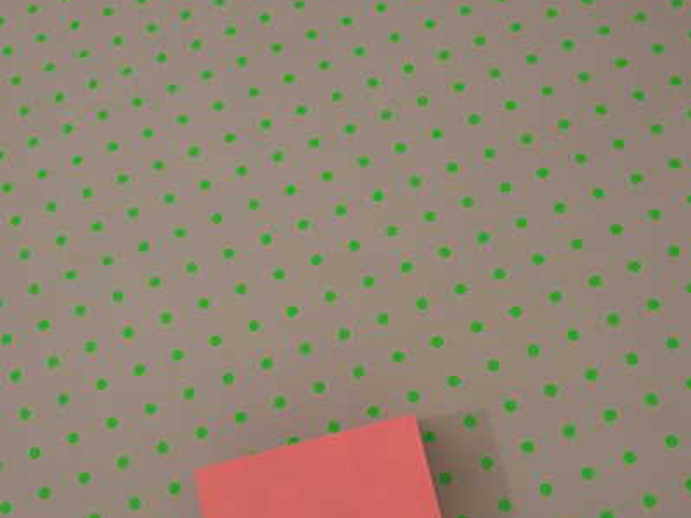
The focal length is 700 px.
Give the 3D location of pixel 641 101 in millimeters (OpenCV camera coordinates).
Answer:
(142, -75, 339)

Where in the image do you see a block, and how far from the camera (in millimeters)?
[317,499], 267 millimeters

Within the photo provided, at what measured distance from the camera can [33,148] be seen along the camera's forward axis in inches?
14.47

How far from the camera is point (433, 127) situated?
1.137 feet

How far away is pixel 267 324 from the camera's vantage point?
325 millimetres

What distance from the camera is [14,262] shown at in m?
0.35

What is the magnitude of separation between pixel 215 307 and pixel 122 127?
11.0 centimetres

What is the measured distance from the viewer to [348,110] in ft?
1.16

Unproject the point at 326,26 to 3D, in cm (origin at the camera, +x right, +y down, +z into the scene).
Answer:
(-1.0, -11.9, 37.0)

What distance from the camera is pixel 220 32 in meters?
0.38

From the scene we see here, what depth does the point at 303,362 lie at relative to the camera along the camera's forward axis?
0.32m

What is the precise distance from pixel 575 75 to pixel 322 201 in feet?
0.45

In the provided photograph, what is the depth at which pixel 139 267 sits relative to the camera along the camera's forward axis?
0.34 m
